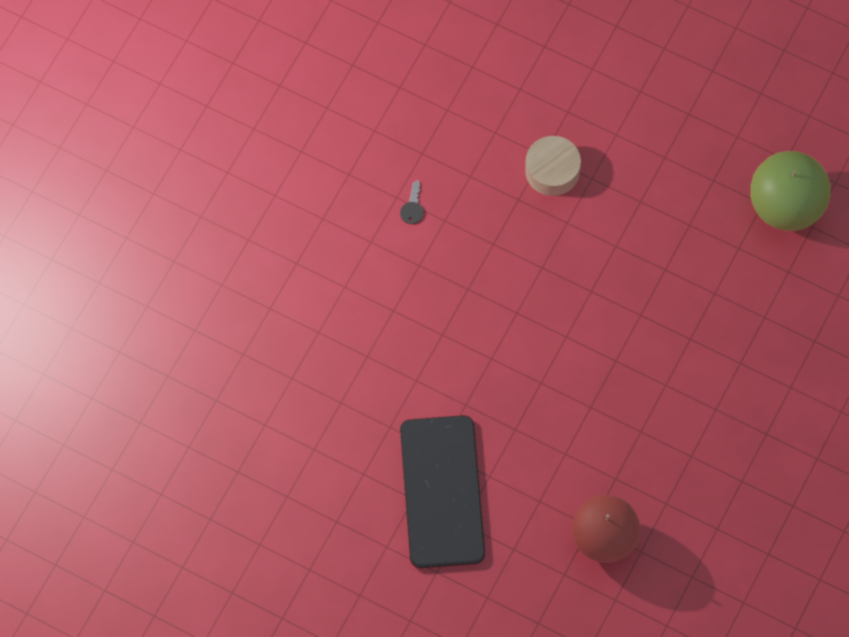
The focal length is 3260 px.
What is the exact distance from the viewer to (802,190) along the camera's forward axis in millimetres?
3112

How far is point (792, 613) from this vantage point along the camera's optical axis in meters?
3.029

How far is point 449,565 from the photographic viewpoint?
3.047 m

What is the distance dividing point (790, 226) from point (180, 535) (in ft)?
2.144

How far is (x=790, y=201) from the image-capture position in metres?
3.112

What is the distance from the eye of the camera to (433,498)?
120.69 inches

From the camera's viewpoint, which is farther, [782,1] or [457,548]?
[782,1]

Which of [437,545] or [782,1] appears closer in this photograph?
[437,545]

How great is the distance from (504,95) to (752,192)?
271 mm

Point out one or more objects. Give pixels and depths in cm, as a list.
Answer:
- key (412, 207): 318.1 cm

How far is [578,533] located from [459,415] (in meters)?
0.174

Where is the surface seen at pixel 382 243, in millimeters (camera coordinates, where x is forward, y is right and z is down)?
(3171, -41, -73)

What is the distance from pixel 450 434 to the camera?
3.089 m

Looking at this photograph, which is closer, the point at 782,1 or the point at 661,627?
the point at 661,627

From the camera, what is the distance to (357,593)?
3.041 meters

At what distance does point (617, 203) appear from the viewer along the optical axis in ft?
10.444

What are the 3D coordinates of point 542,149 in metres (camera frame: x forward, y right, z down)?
(3.179, 0.115, -0.165)

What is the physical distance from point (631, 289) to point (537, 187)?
0.453 ft
